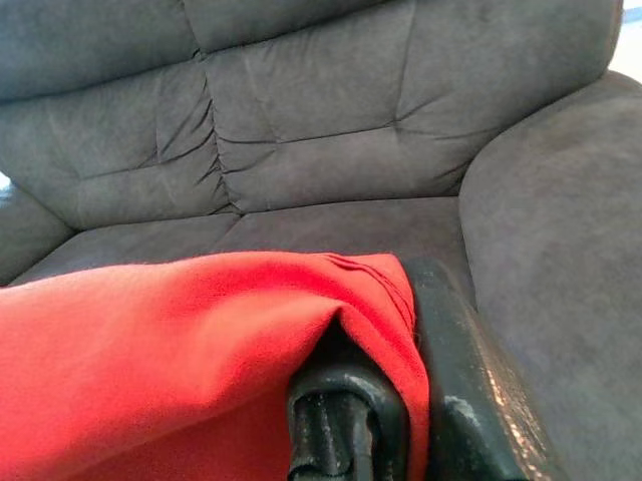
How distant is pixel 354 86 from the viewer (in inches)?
26.27

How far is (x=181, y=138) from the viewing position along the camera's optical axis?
84.1cm

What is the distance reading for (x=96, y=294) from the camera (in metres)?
0.066

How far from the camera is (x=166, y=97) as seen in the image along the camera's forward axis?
826 millimetres

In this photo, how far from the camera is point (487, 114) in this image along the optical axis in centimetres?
60.8

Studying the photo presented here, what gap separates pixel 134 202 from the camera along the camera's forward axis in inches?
35.54

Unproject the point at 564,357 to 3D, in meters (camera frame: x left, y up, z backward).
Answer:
(-0.177, -0.087, -0.289)

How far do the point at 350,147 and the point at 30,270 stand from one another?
0.740 m

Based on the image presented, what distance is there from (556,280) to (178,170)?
745 mm

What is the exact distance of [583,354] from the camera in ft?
0.919

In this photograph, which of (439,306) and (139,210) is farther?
(139,210)

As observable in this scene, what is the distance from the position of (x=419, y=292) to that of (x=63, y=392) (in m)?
0.057

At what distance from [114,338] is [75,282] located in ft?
0.053

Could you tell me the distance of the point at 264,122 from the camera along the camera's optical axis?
0.758 m

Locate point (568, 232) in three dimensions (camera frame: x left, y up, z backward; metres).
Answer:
(-0.231, 0.003, -0.372)

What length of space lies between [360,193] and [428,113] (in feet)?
0.574

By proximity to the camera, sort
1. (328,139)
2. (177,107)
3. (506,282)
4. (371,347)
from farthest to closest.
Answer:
(177,107) > (328,139) > (506,282) > (371,347)

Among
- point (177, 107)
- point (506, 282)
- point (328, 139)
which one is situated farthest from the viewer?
point (177, 107)

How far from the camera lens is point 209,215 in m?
0.875

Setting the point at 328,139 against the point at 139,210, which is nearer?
the point at 328,139

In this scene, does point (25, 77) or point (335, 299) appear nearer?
point (335, 299)

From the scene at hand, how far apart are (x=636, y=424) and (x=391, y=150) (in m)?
0.514

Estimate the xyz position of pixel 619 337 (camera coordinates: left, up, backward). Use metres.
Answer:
(-0.205, -0.068, -0.273)
